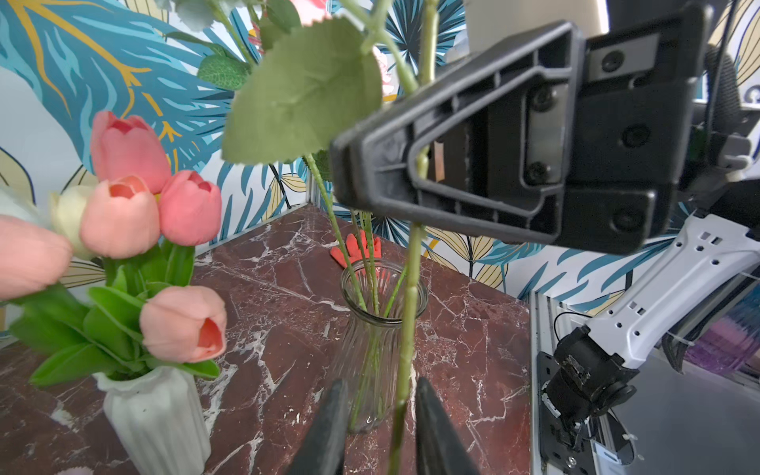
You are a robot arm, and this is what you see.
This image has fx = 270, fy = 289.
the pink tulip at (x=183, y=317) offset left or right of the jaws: Left by 0.089 meters
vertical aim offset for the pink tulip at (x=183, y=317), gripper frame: Up by 0.003 meters
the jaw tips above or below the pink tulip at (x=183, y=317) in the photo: Below
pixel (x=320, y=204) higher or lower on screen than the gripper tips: Higher
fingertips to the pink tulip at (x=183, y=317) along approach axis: 0.030 meters
